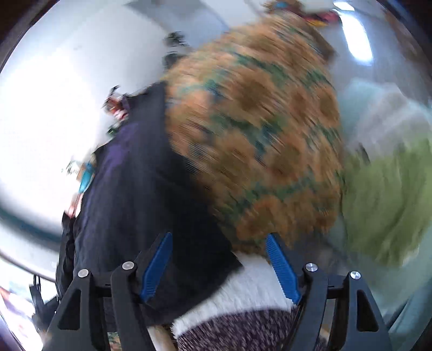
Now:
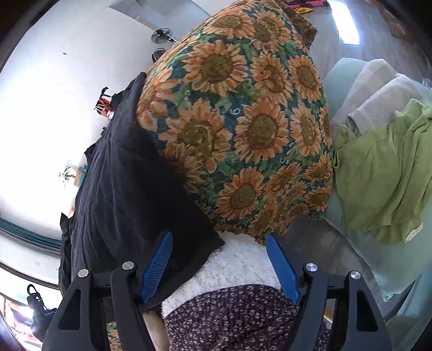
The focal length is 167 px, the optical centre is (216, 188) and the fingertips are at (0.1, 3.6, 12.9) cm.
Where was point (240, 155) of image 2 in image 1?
[264, 183]
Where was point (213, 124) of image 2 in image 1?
[244, 153]
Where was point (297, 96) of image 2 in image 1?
[318, 125]
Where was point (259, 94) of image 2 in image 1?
[287, 124]
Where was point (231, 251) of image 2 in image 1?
[248, 276]
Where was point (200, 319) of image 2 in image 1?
[217, 340]
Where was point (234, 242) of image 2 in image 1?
[249, 264]
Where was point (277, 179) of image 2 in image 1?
[291, 203]
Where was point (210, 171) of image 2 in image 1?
[235, 197]
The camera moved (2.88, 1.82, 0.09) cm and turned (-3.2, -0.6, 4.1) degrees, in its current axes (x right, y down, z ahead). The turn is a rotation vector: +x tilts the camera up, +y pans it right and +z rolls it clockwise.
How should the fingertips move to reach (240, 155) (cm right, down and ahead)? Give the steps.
Same point in image 1: (264, 183)
Lens distortion: small
Without the rotation = (264, 183) rotated by (3.2, 0.6, -4.1) degrees = (265, 170)
Disparity in x = 265 − 240 = 25 px
Pixels from centre = 265 − 216 = 49 px
Depth = (focal length × move right − pixels from centre × move ahead) / disparity = (167 × 2.88 − 49 × 0.09) / 25 = (480.96 − 4.41) / 25 = 476.55 / 25 = 19.1 cm
Right of the camera ≈ 2.9 cm
Down from the camera ≈ -3.8 cm
Offset = (right, down, depth) − fingertips = (2.9, -3.8, 19.1) − (0.1, 3.6, 12.9) = (2.8, -7.4, 6.2) cm
Is that point where the fingertips would close? no
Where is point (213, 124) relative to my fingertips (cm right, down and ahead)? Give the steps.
Same point in image 1: (244, 153)
Lens distortion: small
Without the rotation = (244, 153) rotated by (3.2, 0.6, -4.1) degrees = (243, 141)
Disparity in x = 243 − 213 = 30 px
Pixels from centre = 243 − 216 = 27 px
Depth = (focal length × move right − pixels from centre × move ahead) / disparity = (167 × 2.88 − 27 × 0.09) / 30 = (480.96 − 2.43) / 30 = 478.53 / 30 = 16.0 cm
Right of the camera ≈ -0.2 cm
Down from the camera ≈ -6.4 cm
Offset = (right, down, depth) − fingertips = (-0.2, -6.4, 16.0) − (0.1, 3.6, 12.9) = (-0.3, -10.0, 3.1) cm
Is that point where the fingertips would close? no
